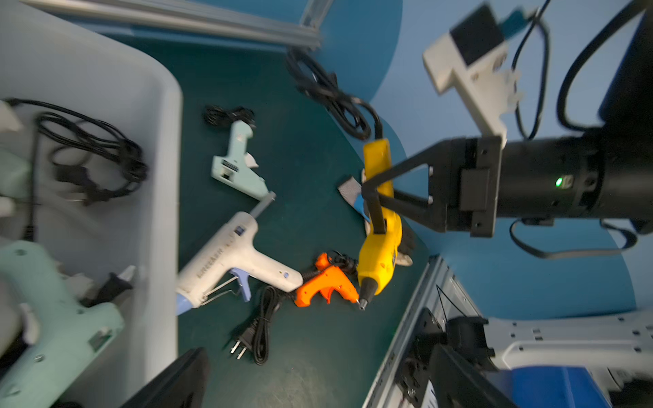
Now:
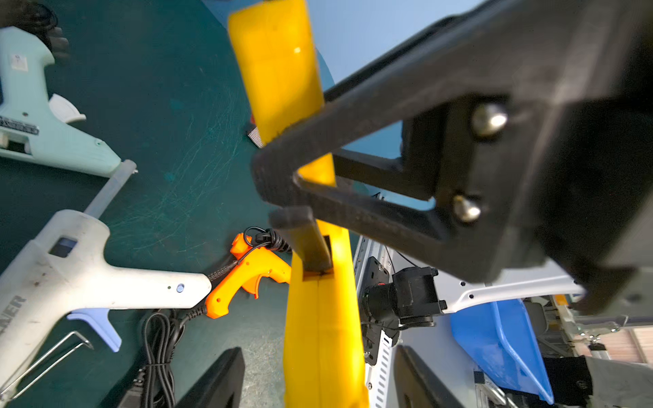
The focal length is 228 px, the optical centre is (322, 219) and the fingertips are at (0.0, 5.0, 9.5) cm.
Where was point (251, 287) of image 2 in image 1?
[325, 293]
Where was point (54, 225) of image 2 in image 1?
[237, 218]
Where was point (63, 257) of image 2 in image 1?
[239, 235]
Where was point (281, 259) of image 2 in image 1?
[349, 280]
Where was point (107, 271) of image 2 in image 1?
[253, 251]
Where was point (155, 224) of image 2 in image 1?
[276, 233]
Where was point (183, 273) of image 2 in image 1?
[288, 267]
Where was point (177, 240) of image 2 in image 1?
[286, 247]
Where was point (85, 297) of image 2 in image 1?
[242, 261]
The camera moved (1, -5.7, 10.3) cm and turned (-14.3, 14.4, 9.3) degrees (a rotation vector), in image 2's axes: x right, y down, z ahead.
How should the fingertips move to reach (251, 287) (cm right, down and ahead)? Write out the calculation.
Same point in image 1: (325, 293)
Lens distortion: small
Corrected for the turn = (325, 293) rotated by (14.3, -14.4, -9.3) degrees = (275, 238)
Disparity in y = 238 - 287 = -49 px
Pixels from centre = 238 - 219 = 19 px
Depth = (focal length * move down - pixels from centre * move ahead) / disparity = (228 * (-5.7) - 19 * 10.3) / (-49) = (-1299.6 - 195.7) / (-49) = -1495.3 / (-49) = 30.5 cm
Right of the camera ≈ -9.5 cm
Down from the camera ≈ 8.5 cm
Offset = (right, down, depth) - fingertips = (-9.5, 8.5, 30.5) - (0.0, 5.0, 9.5) = (-9.5, 3.5, 21.0) cm
Between the fingers? no
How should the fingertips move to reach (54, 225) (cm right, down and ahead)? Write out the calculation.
Same point in image 1: (237, 218)
Lens distortion: small
Corrected for the turn = (237, 218) rotated by (14.3, -14.4, -9.3) degrees = (156, 177)
Disparity in x = 156 - 54 = 102 px
Pixels from centre = 156 - 322 = -166 px
Depth = (focal length * move right - pixels from centre * move ahead) / disparity = (228 * 1 - (-166) * 10.3) / 102 = (228 - (-1709.8)) / 102 = 1937.8 / 102 = 19.0 cm
Right of the camera = (x - centre x) * depth / focal length = (54 - 322) * 19.0 / 228 = -22.3 cm
Down from the camera = (y - centre y) * depth / focal length = (225 - 219) * 19.0 / 228 = 0.5 cm
Offset = (right, down, depth) - fingertips = (-22.3, 0.5, 19.0) - (0.0, 5.0, 9.5) = (-22.3, -4.5, 9.5) cm
Between the fingers? no
